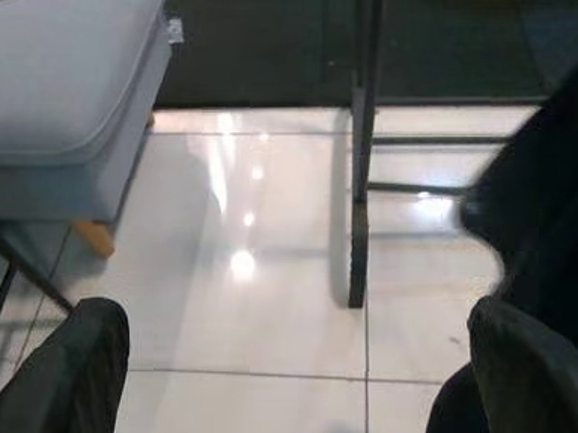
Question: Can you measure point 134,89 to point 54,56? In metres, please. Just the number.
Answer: 0.147

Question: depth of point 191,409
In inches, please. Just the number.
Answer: 34.5

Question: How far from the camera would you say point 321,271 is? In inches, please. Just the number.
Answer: 40.4

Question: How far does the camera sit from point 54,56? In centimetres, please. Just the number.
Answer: 85.5

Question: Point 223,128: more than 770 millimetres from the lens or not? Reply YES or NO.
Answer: YES

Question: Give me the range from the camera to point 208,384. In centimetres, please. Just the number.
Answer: 90.2

